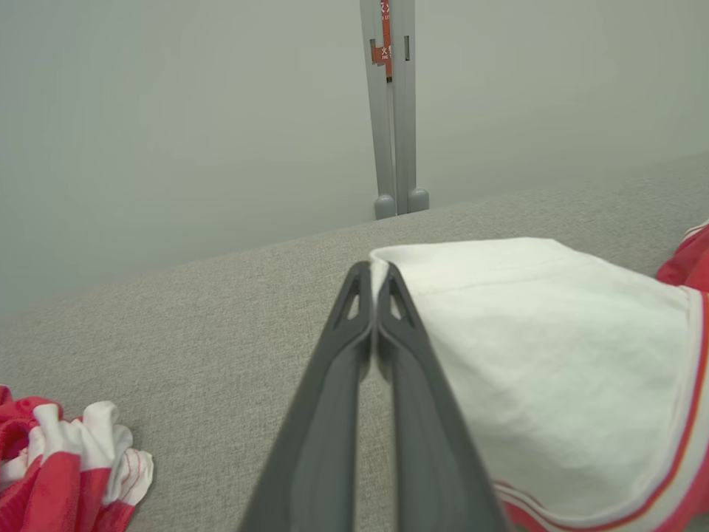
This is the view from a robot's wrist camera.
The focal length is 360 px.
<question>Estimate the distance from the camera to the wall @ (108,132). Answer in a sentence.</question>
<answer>Seen from the camera, the wall @ (108,132) lies at a depth of 53.1 cm.</answer>
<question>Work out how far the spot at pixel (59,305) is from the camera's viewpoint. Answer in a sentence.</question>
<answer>The spot at pixel (59,305) has a depth from the camera of 35.6 cm.</answer>
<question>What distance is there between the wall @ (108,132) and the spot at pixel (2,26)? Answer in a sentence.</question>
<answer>distance from the wall @ (108,132) to the spot at pixel (2,26) is roughly 16.9 cm</answer>
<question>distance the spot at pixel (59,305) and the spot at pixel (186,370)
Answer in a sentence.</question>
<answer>Taking depth into account, the spot at pixel (59,305) and the spot at pixel (186,370) are 20.8 cm apart.</answer>
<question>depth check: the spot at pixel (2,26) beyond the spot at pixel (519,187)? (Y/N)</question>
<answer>N</answer>
